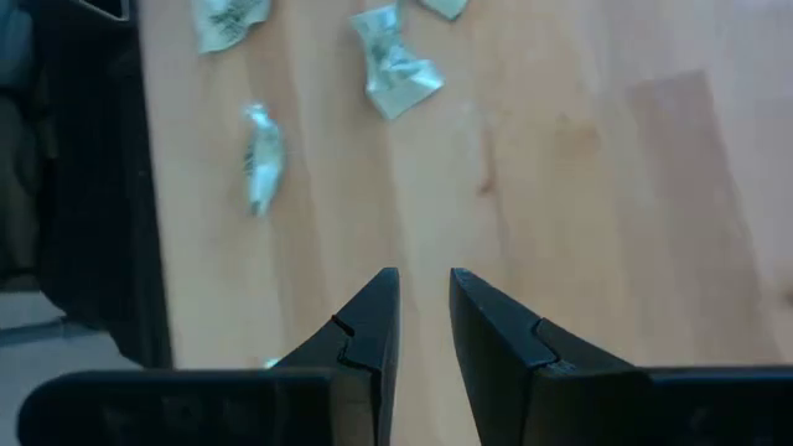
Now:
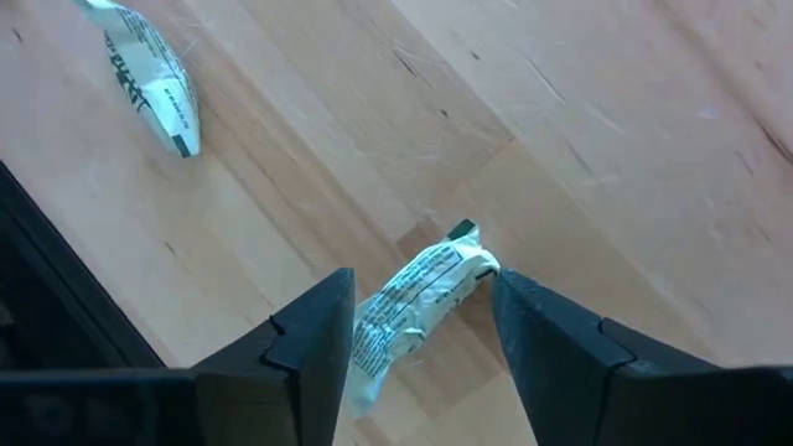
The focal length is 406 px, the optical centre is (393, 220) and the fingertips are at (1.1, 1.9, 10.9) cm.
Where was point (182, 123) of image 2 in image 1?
[263, 196]
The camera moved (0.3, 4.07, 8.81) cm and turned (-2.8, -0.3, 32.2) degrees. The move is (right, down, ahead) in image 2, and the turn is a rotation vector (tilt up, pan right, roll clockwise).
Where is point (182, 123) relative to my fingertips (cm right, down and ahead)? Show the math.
Match in image 1: (263, 196)
Lens distortion: small
With the camera's turn undone = (263, 196) rotated by (2.8, 0.3, -32.2) degrees = (267, 250)
Shift in y = 250 - 123 = 127 px
Pixels from centre = 250 - 220 = 30 px
Depth = (focal length · move down - pixels from centre · move ahead) / shift = (406 · 4.07 - 30 · 8.81) / 127 = (1652.42 - 264.3) / 127 = 1388.12 / 127 = 10.9 cm
Right of the camera = (x - centre x) · depth / focal length = (182 - 393) · 10.9 / 406 = -5.7 cm
Down from the camera = (y - centre y) · depth / focal length = (123 - 220) · 10.9 / 406 = -2.6 cm
Offset = (right, down, depth) - fingertips = (-5.7, -2.6, 10.9) - (1.1, 1.9, 10.9) = (-6.8, -4.5, 0.0) cm
Is that point where the fingertips would close? no
